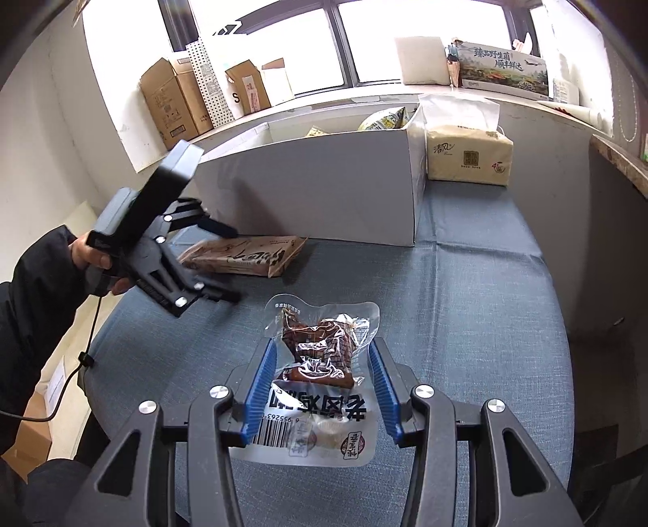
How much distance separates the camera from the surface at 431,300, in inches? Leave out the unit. 7.5
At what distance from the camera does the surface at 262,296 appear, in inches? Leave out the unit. 9.6
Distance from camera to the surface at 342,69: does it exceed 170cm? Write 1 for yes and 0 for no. 0
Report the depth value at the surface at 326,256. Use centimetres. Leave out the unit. 26.1
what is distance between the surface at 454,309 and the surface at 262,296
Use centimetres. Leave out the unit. 17.7
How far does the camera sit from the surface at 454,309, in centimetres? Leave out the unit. 17.9
